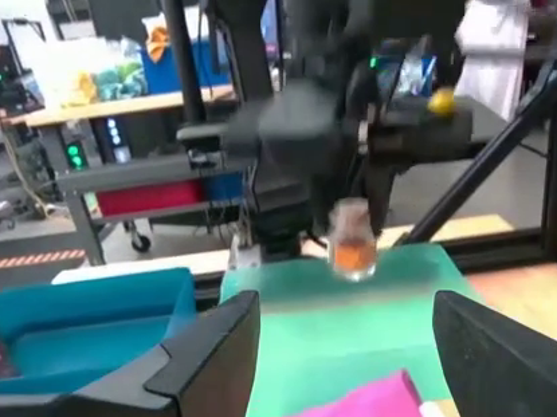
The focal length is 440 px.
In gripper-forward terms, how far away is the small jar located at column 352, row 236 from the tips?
Around 226 mm.
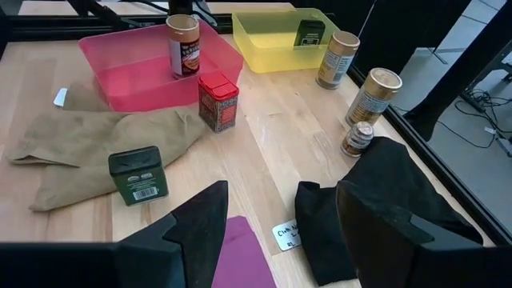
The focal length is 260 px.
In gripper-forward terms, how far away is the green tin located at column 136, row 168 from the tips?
Around 178 mm.
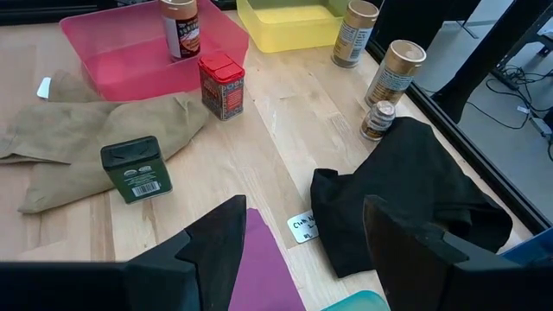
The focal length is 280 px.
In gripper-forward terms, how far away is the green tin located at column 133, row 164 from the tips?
Around 180 mm.
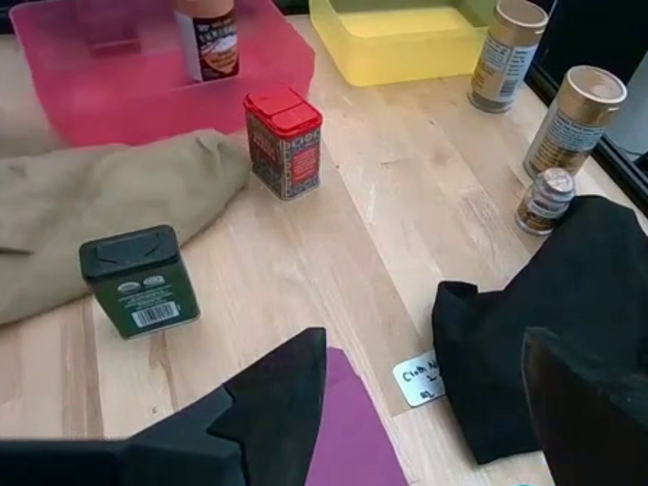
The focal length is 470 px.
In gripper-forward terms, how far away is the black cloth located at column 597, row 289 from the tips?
Around 261 mm.
